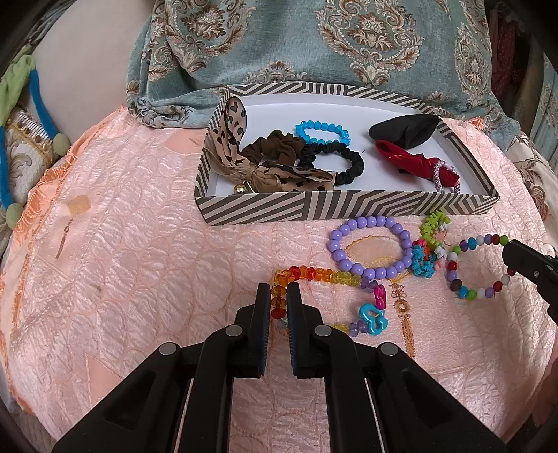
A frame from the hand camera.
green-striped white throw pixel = Not in the image.
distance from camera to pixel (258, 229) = 165 millimetres.
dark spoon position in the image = Dark spoon not visible.
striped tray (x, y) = (349, 206)
